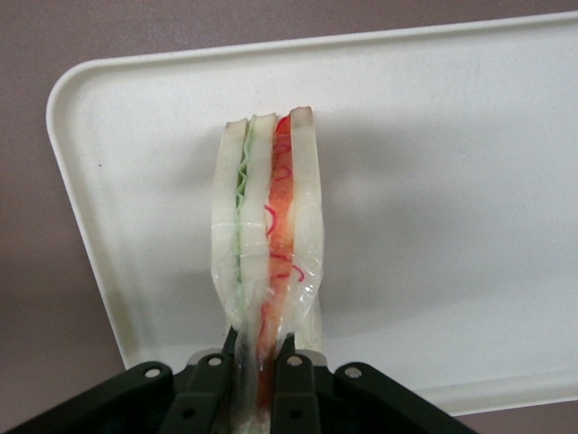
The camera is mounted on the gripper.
Please report the distance between the lens and pixel [258, 333]. (in centimeters)
13.1
what is distance between pixel [364, 220] and pixel [287, 183]
(in centimeters)
7.8
I'd like the distance from the camera to pixel [43, 256]. (in centimeters)
21.7
What's the straight distance from pixel [258, 333] over to pixel [21, 249] in centimeters?
17.8
Which one is more in the foreground, pixel [439, 297] or pixel [287, 183]?
pixel [287, 183]
Out of pixel [296, 382] and pixel [21, 249], which one is the farther away?
pixel [21, 249]
How long would a straight line from pixel [296, 382] to pixel [43, 256] be in centimeters?
19.4
What's the depth to pixel [364, 220] in centimeters?
22.1
